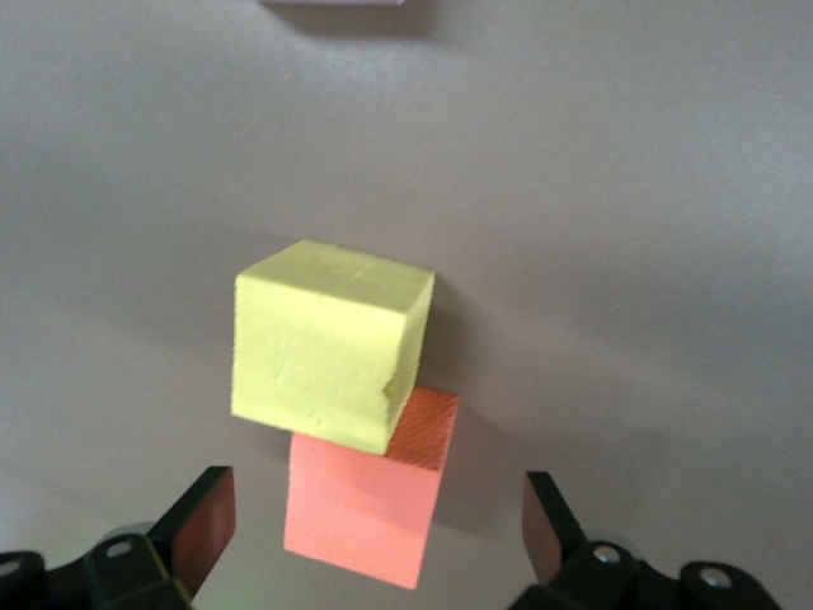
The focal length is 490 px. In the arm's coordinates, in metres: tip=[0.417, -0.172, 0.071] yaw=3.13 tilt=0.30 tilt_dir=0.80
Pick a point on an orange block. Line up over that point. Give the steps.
Orange block: pixel (369, 491)
Going straight down, the gripper lands at: (401, 442)
Error right in the picture ≈ -0.011 m
Error up in the picture ≈ -0.017 m
Picture right, in the arm's axes = (cos(yaw), sin(yaw)) = (cos(3.13), sin(3.13)) = (-1.000, 0.012)
Picture up, in the arm's axes = (-sin(yaw), cos(yaw)) = (-0.012, -1.000)
Move = error right × picture right + error up × picture up = -0.011 × (-1.000, 0.012) + (-0.017) × (-0.012, -1.000) = (0.011, 0.017) m
New position = tip + move = (0.417, -0.172) + (0.011, 0.017) = (0.428, -0.155) m
Length of the move = √(0.011² + 0.017²) = 0.02025 m
Lined up to begin with (within 0.02 m)? 0.02025 ≥ 0.02, so no
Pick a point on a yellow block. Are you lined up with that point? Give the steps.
Yellow block: pixel (328, 346)
Going straight down, the gripper lands at: (401, 442)
Error right in the picture ≈ -0.022 m
Error up in the picture ≈ 0.045 m
Picture right, in the arm's axes = (cos(yaw), sin(yaw)) = (cos(3.13), sin(3.13)) = (-1.000, 0.012)
Picture up, in the arm's axes = (-sin(yaw), cos(yaw)) = (-0.012, -1.000)
Move = error right × picture right + error up × picture up = -0.022 × (-1.000, 0.012) + 0.045 × (-0.012, -1.000) = (0.021, -0.045) m
New position = tip + move = (0.417, -0.172) + (0.021, -0.045) = (0.438, -0.217) m
Length of the move = √(0.021² + (-0.045)²) = 0.050 m
Lined up (within 0.02 m)? 0.050 ≥ 0.02, so no
